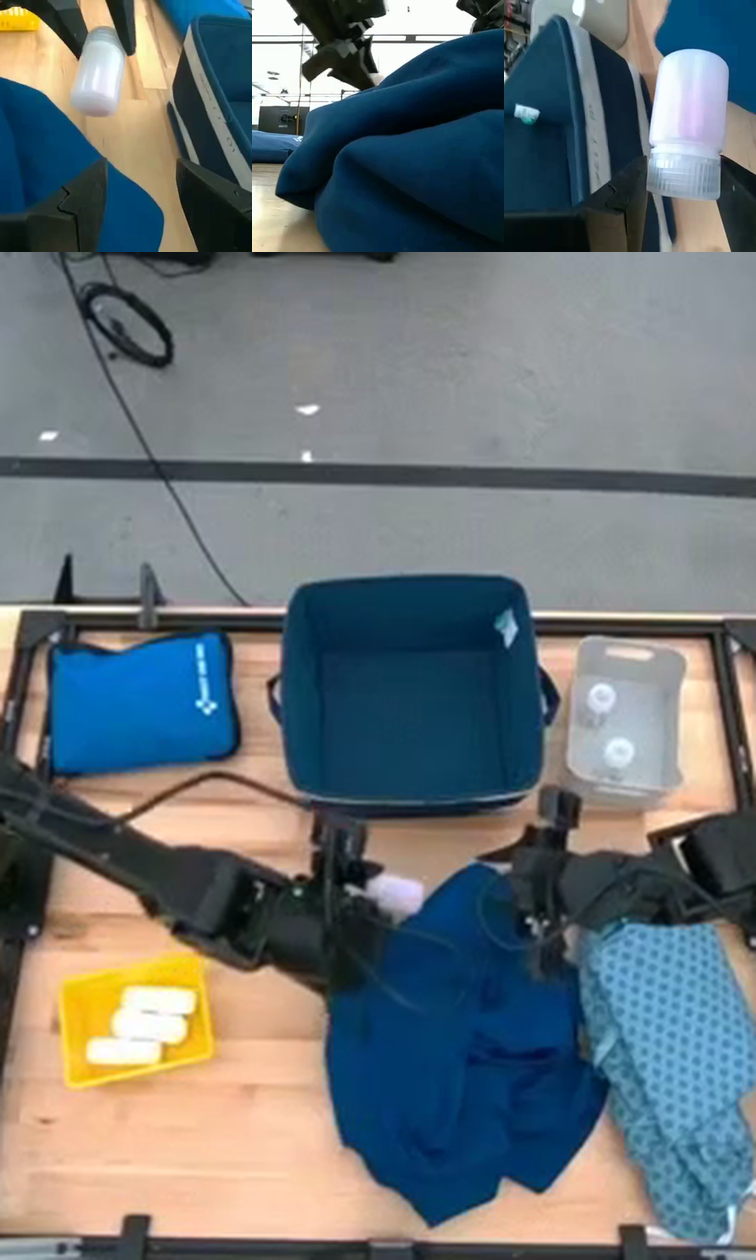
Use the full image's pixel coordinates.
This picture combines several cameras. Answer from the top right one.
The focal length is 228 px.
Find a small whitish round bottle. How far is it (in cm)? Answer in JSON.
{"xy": [688, 98], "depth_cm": 9.1}
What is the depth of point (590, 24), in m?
0.31
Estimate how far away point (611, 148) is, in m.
0.20
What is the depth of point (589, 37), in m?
0.24
